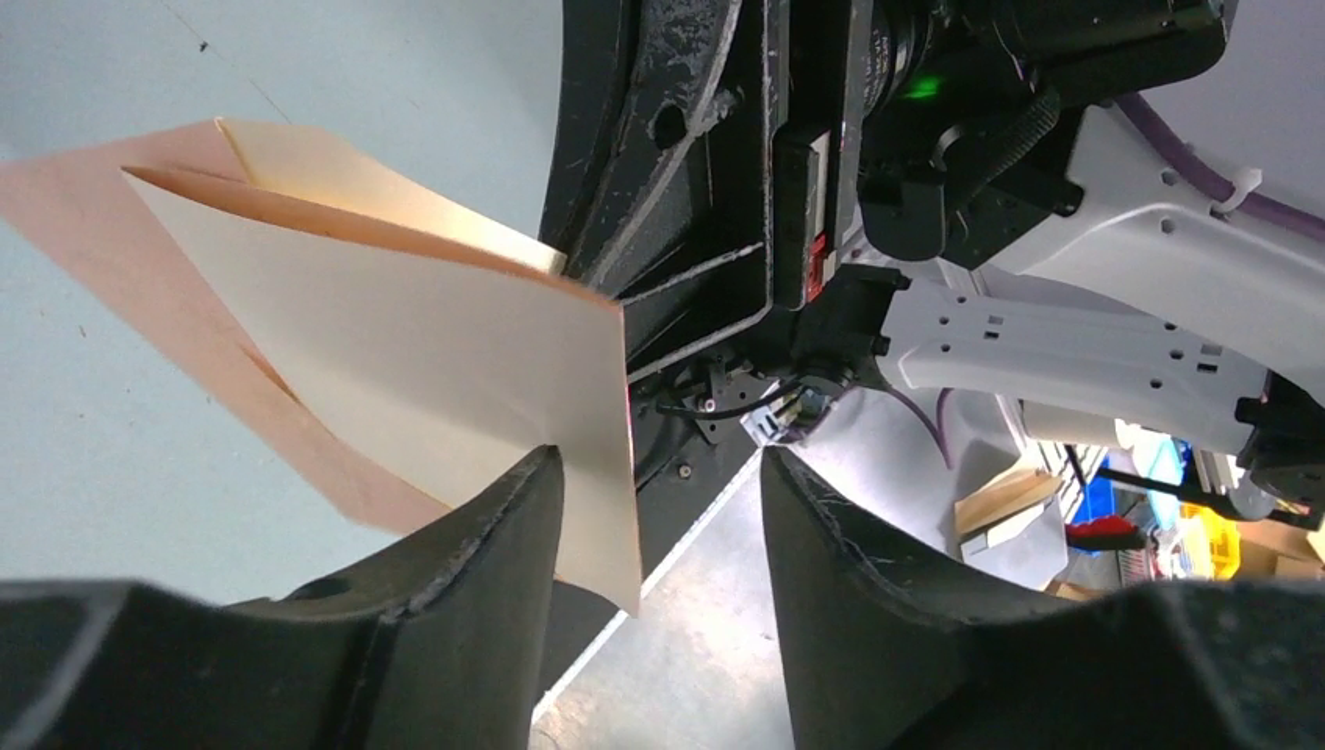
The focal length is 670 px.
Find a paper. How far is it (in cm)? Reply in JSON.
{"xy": [453, 360], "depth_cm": 13.4}
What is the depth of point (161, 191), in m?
0.12
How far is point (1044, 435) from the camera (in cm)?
81.8
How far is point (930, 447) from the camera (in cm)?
72.7
